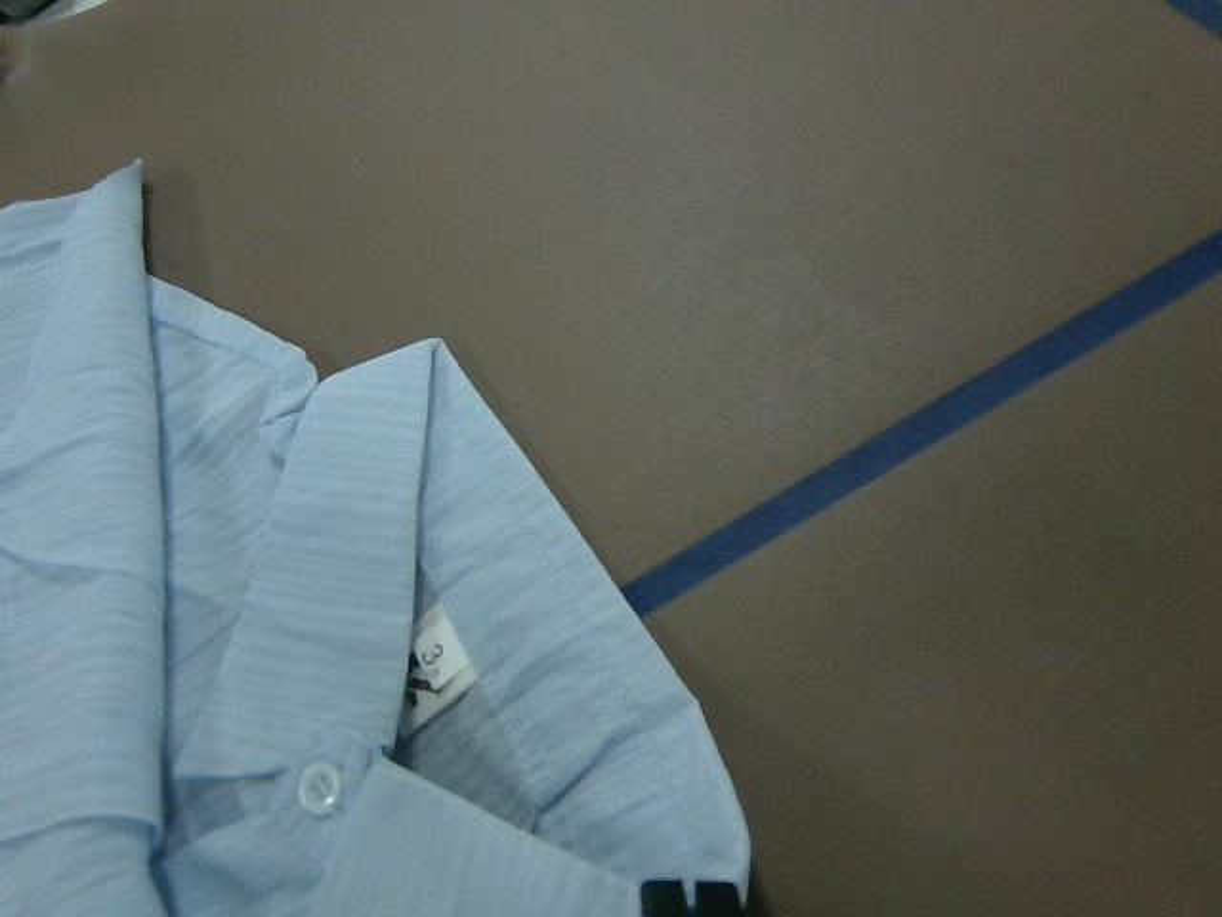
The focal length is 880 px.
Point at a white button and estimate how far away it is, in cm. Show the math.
Pixel: (319, 788)
Edge pixels: (319, 763), (319, 816)
Span in pixels = 816 - 763 = 53 px
Actual span ≈ 1.2 cm
Depth = focal length × actual span / span in pixels = 880 × 1.2 / 53 = 19.9 cm
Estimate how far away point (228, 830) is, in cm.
20.7
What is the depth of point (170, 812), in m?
0.22
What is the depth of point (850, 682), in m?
0.20
